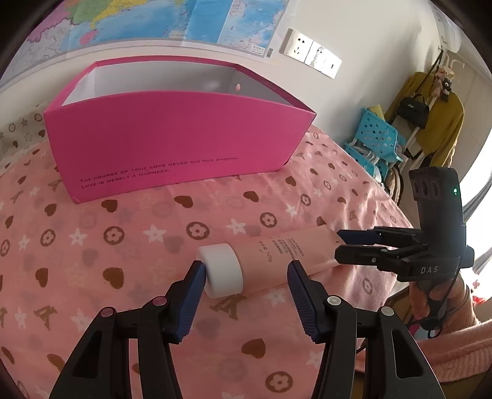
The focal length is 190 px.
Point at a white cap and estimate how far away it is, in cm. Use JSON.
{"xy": [222, 273], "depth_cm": 11.9}
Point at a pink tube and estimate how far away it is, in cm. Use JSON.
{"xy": [279, 254], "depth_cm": 14.7}
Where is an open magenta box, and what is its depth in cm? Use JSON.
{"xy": [172, 144], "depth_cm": 15.7}
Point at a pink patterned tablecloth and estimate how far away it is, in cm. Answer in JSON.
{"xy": [123, 233], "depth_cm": 14.2}
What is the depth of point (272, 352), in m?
0.118
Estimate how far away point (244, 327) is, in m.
0.127
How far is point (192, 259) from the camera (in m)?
0.152
